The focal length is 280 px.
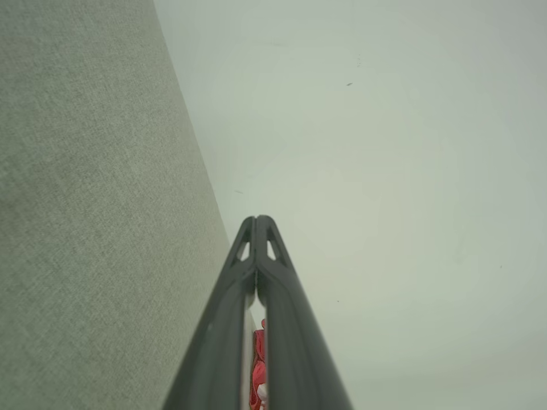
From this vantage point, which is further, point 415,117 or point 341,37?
point 415,117

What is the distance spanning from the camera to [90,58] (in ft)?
0.622

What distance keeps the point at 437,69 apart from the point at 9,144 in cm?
59.3

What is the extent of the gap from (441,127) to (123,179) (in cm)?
55.9

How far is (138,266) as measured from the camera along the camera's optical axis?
21.5cm

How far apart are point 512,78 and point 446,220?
28.6 cm

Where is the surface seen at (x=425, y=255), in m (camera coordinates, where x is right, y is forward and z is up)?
(0.351, 0.650, -0.118)

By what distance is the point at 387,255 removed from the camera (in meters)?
0.652

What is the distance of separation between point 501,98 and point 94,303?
0.672m

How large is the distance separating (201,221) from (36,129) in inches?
10.86

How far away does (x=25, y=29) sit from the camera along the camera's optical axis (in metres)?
0.137

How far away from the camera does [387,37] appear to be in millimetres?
479

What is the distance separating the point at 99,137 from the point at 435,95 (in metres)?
0.548

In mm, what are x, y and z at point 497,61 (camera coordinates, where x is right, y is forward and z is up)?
(379, 484, 243)

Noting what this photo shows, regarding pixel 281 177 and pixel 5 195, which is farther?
pixel 281 177

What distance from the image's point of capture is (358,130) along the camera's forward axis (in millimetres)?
547

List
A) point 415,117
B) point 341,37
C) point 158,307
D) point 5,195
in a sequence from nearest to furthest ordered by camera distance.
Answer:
point 5,195 → point 158,307 → point 341,37 → point 415,117

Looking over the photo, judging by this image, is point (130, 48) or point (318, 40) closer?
point (130, 48)

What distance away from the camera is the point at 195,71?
1.632 ft

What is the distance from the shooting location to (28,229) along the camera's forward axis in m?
0.127

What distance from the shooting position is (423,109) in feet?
1.729

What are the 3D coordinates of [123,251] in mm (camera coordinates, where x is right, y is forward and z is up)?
(-113, 198, -36)

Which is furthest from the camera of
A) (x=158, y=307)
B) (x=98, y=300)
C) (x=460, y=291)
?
(x=460, y=291)
